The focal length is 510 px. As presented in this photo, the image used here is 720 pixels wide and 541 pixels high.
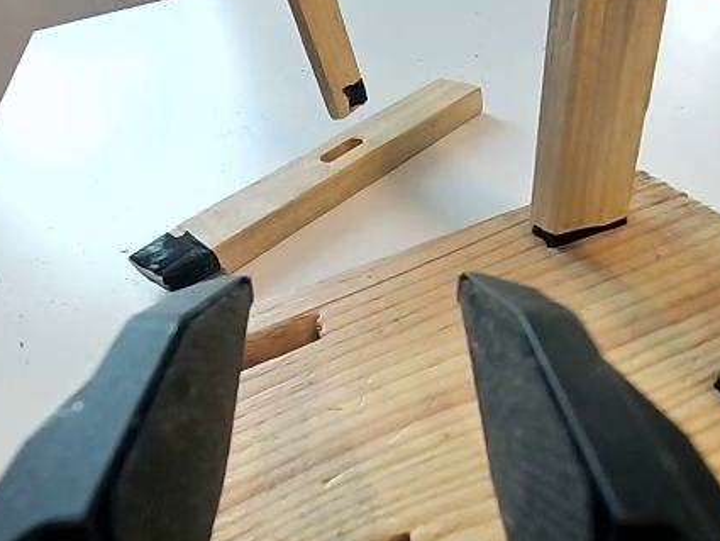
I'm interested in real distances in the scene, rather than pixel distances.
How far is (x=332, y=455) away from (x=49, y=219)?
279mm

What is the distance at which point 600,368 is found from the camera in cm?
6.6

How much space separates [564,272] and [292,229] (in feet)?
0.476

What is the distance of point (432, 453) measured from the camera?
143mm

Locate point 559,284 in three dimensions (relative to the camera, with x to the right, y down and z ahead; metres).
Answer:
(0.073, 0.005, 0.185)

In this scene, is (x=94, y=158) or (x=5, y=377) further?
(x=94, y=158)

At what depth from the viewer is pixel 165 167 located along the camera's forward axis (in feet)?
1.191

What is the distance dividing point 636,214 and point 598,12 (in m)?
0.083

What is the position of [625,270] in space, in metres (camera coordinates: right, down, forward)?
(0.097, 0.000, 0.184)

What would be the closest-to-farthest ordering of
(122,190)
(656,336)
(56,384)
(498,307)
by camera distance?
(498,307)
(656,336)
(56,384)
(122,190)

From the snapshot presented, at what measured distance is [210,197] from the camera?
32.3 centimetres

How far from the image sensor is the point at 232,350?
0.093 meters

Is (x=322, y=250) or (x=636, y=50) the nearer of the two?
(x=636, y=50)

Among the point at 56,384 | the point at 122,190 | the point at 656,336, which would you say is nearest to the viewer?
the point at 656,336

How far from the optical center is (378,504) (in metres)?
0.137

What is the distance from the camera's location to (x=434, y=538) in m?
0.129

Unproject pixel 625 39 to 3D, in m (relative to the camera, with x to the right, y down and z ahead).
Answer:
(0.088, -0.077, 0.167)

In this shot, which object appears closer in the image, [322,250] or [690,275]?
[690,275]

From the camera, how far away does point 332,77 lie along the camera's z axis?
11.43 inches

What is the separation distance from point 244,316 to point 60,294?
22.1 centimetres

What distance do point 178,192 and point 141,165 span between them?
0.057m

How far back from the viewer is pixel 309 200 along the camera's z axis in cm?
27.9

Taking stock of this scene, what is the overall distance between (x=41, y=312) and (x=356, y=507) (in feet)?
0.693
